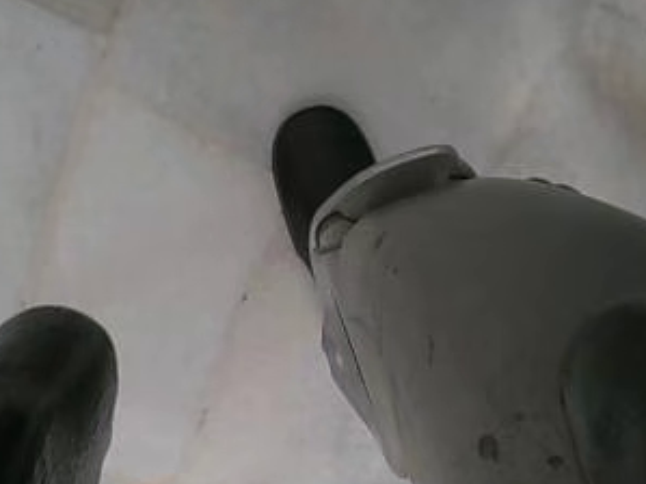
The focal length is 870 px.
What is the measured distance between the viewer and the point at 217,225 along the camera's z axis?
57.6cm

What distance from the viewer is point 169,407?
59.4cm

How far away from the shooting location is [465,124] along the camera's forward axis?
57.6 cm

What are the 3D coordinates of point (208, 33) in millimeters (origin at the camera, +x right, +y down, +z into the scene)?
(-72, -131, 558)

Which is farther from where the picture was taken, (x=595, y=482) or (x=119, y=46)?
(x=119, y=46)

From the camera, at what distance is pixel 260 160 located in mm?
572

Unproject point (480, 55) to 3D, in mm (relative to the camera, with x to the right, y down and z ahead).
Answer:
(102, -119, 571)

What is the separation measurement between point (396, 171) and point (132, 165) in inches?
10.84

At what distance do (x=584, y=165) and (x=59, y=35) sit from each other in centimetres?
35.1

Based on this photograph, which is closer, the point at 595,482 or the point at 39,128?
the point at 595,482

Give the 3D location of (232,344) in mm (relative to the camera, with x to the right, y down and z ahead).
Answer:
(-62, 72, 589)

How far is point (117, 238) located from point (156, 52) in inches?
4.85

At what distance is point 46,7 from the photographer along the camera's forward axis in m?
0.550

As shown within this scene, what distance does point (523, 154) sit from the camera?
0.582 m

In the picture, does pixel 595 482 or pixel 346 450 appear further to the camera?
pixel 346 450

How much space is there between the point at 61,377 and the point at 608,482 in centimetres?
5.8

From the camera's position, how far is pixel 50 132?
1.842ft

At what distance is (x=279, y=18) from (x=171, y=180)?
12.5cm

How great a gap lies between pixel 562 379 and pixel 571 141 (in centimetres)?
50.3

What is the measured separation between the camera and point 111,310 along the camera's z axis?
1.905ft

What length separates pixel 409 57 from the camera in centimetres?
56.8
